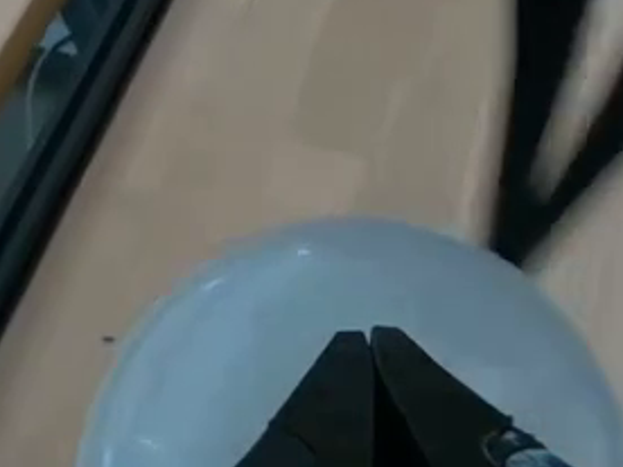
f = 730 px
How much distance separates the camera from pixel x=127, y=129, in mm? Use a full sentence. Measured from the camera, pixel x=127, y=129 is 365 millimeters away.
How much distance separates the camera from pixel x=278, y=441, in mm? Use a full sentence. Measured from the camera, pixel x=278, y=441 is 70 millimeters away.
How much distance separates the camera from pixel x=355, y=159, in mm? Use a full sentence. Measured from the camera, pixel x=355, y=159 is 350 millimeters away.
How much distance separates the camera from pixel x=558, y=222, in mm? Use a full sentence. Measured from the camera, pixel x=558, y=222 is 158 millimeters away.
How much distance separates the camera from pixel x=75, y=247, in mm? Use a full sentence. Measured from the camera, pixel x=75, y=247 is 337 millimeters away.
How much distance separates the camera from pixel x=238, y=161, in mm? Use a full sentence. Measured from the camera, pixel x=238, y=161 is 353 millimeters away.
